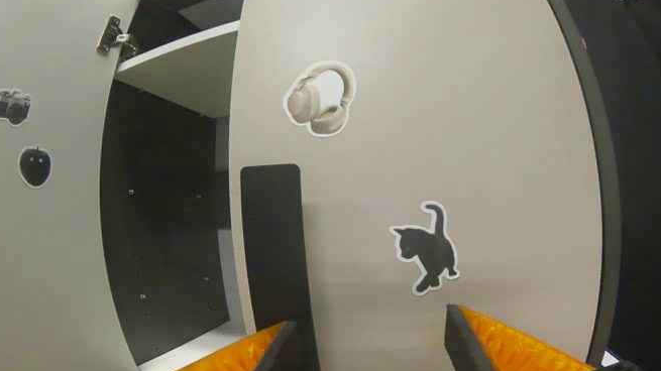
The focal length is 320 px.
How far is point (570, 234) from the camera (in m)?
0.187
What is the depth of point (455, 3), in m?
0.211
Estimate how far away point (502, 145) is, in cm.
19.7
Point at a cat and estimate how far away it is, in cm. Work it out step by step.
Pixel: (426, 245)
Edges: (397, 256), (450, 241)
Size in the image = √((450 − 397)² + (256 − 241)²) = 55 px
Physical size ≈ 3.4 cm
Depth = focal length × physical size / size in the image = 320 × 3.4 / 55 = 19.8 cm
